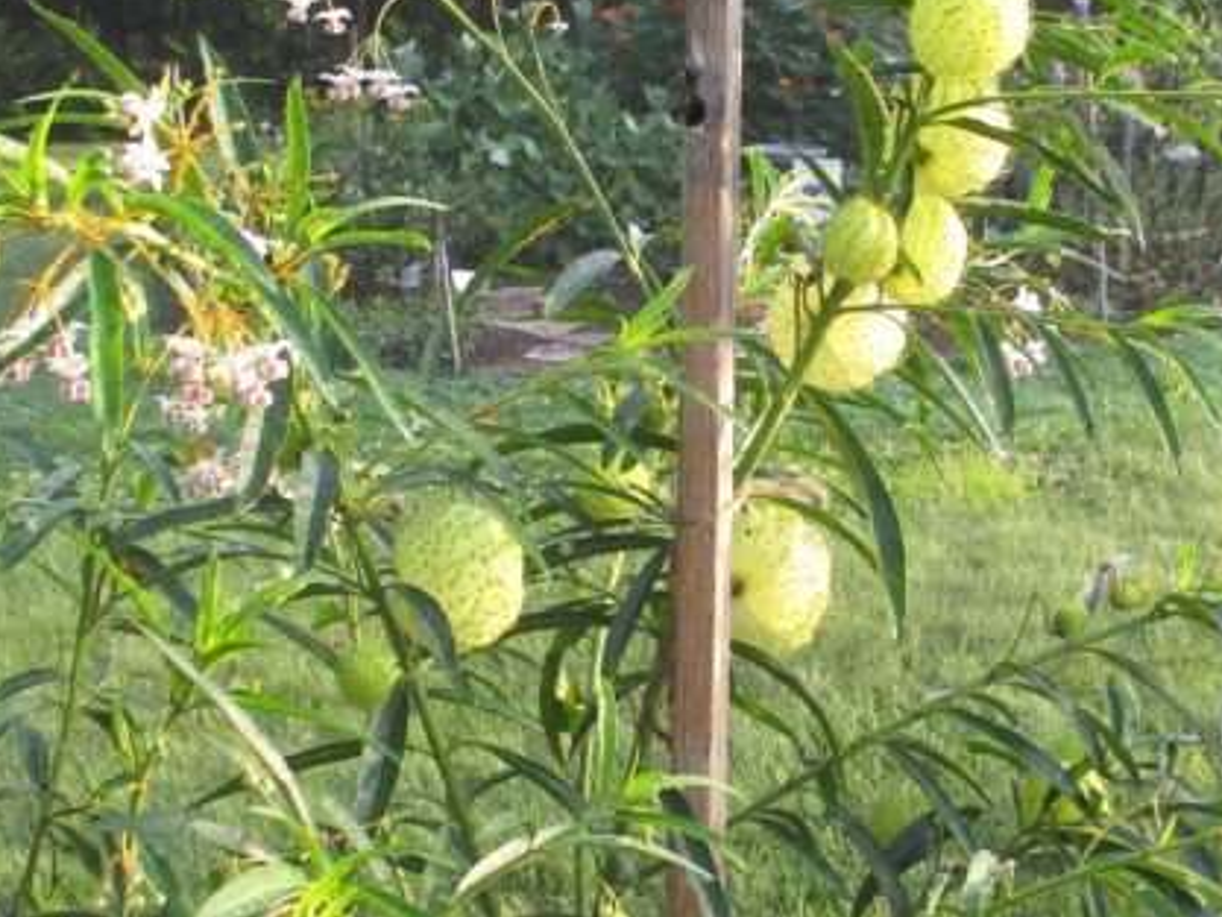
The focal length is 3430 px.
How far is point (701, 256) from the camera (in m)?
1.549
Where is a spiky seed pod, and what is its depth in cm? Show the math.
Location: (461, 563)
Endpoints: (420, 496), (502, 634)
Size in pixels = sqrt((502 - 420)^2 + (634 - 496)^2) = 161 px
True size ≈ 6.8 cm
Depth = focal length * true size / size in pixels = 3430 * 6.8 / 161 = 144.9 cm
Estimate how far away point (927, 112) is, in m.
1.457
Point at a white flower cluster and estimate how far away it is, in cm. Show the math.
Location: (221, 379)
Endpoints: (159, 399), (291, 361)
Size in pixels = sqrt((291 - 159)^2 + (399 - 361)^2) = 137 px
True size ≈ 5.2 cm
Depth = focal length * true size / size in pixels = 3430 * 5.2 / 137 = 130.2 cm
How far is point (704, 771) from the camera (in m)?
1.570
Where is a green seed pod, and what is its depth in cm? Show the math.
Location: (778, 575)
Endpoints: (769, 496), (780, 651)
Size in pixels = sqrt((780 - 769)^2 + (651 - 496)^2) = 155 px
True size ≈ 7.3 cm
Depth = focal length * true size / size in pixels = 3430 * 7.3 / 155 = 161.5 cm
